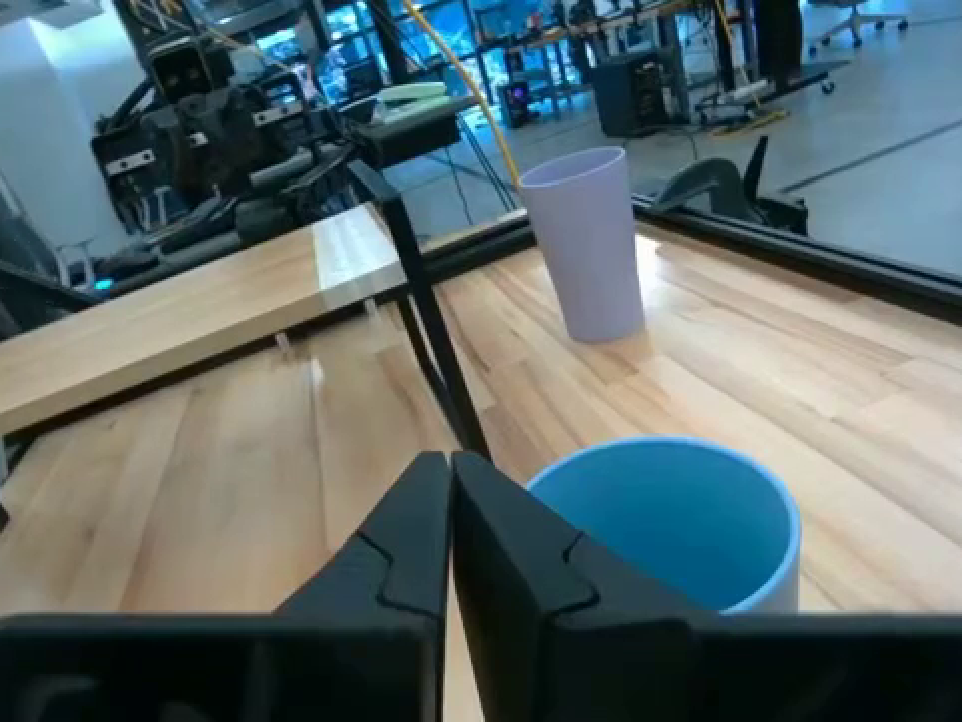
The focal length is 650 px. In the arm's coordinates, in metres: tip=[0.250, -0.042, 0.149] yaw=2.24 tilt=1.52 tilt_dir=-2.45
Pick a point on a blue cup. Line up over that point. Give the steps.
Blue cup: at (682, 504)
Going straight down, the gripper lands: below the picture
Gap right in the picture ≈ 0.059 m
Gap up in the picture ≈ 0.085 m
Picture right, in the arm's axes = (cos(yaw), sin(yaw)) = (cos(2.24), sin(2.24)) = (-0.620, 0.784)
Picture up, in the arm's axes = (-sin(yaw), cos(yaw)) = (-0.784, -0.620)
Move = gap right × picture right + gap up × picture up = 0.059 × (-0.620, 0.784) + 0.085 × (-0.784, -0.620) = (-0.103, -0.006) m
Target = tip + move = (0.250, -0.042) + (-0.103, -0.006) = (0.147, -0.048) m
Length of the move = √((-0.103)² + (-0.006)²) = 0.103 m
Lined up before the move (within 0.02 m)? 0.103 ≥ 0.02, so no
